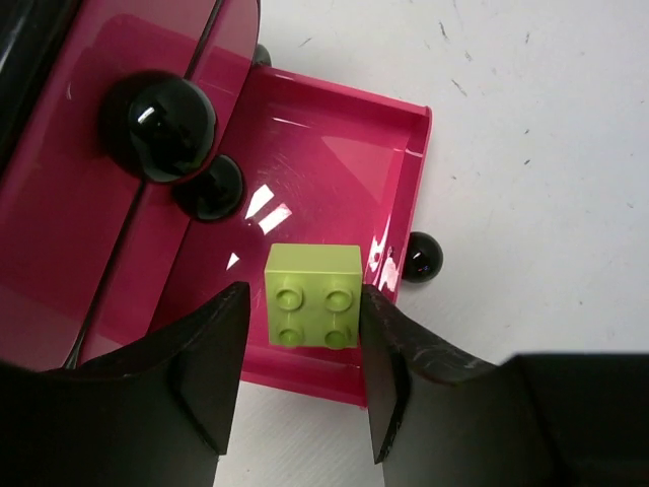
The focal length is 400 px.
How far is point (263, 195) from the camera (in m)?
0.253
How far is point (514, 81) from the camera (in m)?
0.275
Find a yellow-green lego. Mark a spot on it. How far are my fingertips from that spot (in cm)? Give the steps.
Where the fingertips would meet: pixel (302, 292), depth ≈ 14.9 cm
Yellow-green lego: pixel (312, 294), depth ≈ 13.2 cm
Ahead = object depth - fingertip depth = 13.2 - 14.9 = -1.7 cm
Right of the fingertips ≈ 0.4 cm
Down from the fingertips ≈ -0.1 cm
Straight-line distance = sqrt(ahead^2 + right^2 + down^2) = sqrt((-1.7)^2 + 0.4^2 + (-0.1)^2) = 1.7 cm
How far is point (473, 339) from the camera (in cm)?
25.1
